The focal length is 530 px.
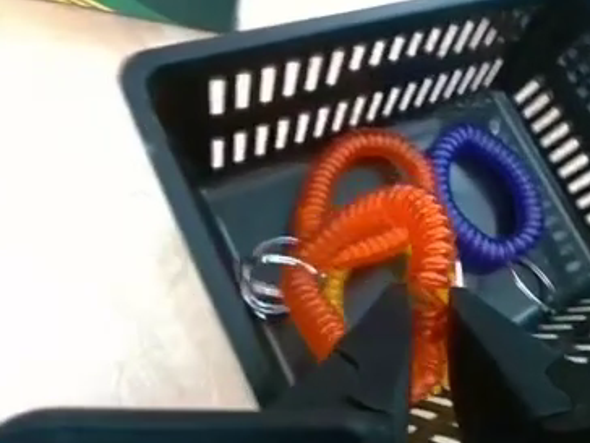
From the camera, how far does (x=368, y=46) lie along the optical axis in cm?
14.3

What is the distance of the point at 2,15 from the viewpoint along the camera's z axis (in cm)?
17.8

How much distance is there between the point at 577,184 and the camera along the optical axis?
7.39 inches

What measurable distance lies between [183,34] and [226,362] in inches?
4.46

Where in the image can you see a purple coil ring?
(487, 198)

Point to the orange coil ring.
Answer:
(373,236)

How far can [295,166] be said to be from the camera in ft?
0.583

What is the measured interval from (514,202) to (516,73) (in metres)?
0.050

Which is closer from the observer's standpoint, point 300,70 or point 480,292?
point 300,70

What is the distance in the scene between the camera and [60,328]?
0.148 m

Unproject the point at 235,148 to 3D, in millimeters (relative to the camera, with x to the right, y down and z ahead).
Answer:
(-17, -21, 159)

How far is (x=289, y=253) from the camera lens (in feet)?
0.536

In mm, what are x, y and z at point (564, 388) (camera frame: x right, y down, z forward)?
(33, 21, 61)

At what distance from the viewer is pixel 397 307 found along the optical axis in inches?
3.59

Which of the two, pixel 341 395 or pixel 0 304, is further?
pixel 0 304

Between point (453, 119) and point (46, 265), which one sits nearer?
point (46, 265)

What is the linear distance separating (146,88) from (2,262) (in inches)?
2.68

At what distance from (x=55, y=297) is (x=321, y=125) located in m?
0.089

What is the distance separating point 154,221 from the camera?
0.164 meters
